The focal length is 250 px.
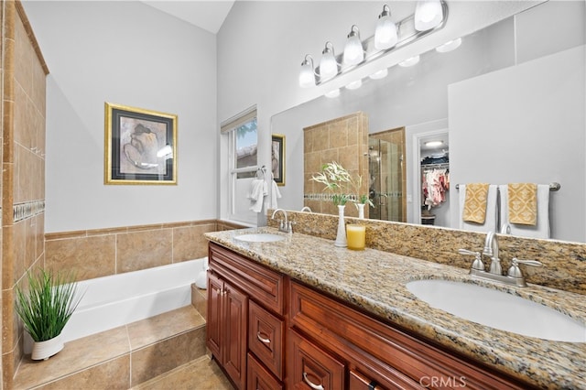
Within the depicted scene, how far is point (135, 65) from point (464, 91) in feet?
9.59

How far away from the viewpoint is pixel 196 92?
115 inches

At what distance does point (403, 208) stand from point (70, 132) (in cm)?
280

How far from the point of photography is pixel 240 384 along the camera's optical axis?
1.35 metres

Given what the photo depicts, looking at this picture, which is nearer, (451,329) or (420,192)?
(451,329)

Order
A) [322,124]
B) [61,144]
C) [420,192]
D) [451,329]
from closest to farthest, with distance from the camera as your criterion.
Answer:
[451,329] < [420,192] < [322,124] < [61,144]

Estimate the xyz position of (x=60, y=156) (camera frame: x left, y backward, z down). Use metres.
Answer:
(2.04, -2.17, -0.34)

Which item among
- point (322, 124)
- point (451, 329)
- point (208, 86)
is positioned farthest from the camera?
point (208, 86)

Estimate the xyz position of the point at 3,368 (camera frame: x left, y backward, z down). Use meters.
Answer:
(1.48, -1.26, 0.88)

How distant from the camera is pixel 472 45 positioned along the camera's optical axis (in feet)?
3.37

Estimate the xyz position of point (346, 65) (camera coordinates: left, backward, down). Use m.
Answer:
(-0.32, -1.49, -0.79)

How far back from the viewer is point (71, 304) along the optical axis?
206cm

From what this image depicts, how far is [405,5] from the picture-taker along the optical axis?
1.22 meters

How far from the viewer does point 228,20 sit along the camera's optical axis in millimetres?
2805

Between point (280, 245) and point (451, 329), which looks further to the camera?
point (280, 245)

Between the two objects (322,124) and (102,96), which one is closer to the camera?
(322,124)

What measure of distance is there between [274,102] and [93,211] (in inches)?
77.9

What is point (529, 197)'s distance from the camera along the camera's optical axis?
874 millimetres

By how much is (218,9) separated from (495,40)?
9.09ft

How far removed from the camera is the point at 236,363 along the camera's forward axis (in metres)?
1.39

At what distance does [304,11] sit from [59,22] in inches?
84.7

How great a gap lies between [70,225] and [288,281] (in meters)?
2.31

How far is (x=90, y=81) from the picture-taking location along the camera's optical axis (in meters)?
2.29
